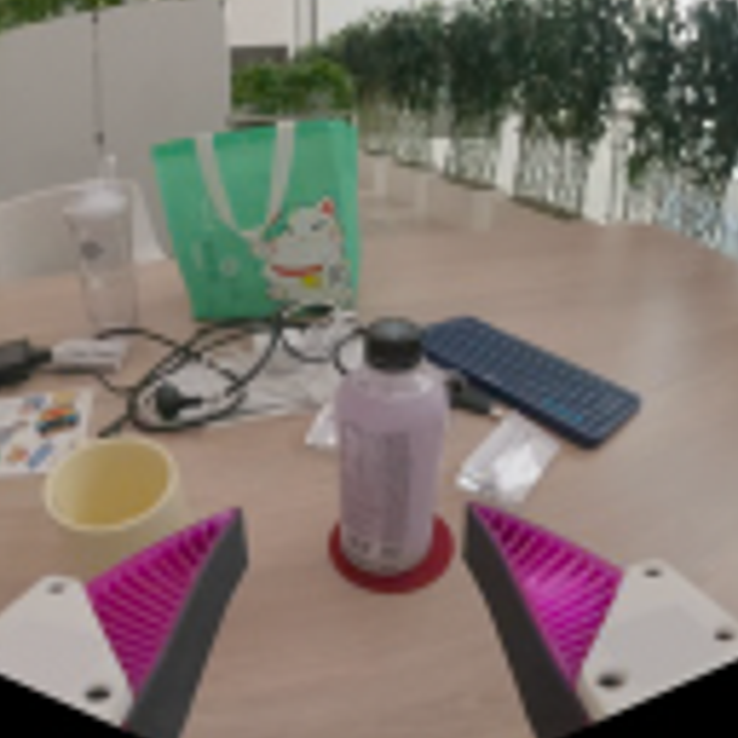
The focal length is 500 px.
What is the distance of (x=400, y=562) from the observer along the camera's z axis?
1.059 feet

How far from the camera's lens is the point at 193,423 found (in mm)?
463

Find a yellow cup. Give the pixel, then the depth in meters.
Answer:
(112, 492), 0.326 meters

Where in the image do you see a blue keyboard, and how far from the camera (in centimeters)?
(533, 377), 53.2 centimeters

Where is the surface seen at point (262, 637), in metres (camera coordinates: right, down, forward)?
(-0.065, 0.170, 0.278)

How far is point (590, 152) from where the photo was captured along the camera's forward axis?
2528 millimetres

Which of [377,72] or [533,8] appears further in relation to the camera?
[377,72]

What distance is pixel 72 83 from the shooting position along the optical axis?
6.977 feet

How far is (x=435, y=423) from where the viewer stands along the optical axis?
0.281m

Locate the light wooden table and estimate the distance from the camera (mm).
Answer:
(717, 400), 500 mm

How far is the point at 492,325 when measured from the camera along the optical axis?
65.3cm

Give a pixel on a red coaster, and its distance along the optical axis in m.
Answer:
[394, 579], 0.323 m

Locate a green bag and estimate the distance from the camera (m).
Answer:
(268, 227), 0.614 m

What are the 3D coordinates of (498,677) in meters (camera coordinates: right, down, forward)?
(0.078, 0.186, 0.252)

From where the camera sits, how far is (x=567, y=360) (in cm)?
56.7

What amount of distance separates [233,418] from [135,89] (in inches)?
105.67

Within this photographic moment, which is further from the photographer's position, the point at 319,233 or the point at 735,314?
the point at 735,314

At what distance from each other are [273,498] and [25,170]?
295.3 cm

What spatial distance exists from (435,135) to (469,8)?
1.103m

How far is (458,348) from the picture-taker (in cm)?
59.1

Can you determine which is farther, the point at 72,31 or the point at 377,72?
the point at 377,72

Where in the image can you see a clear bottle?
(394, 446)

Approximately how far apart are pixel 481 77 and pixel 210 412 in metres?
3.417
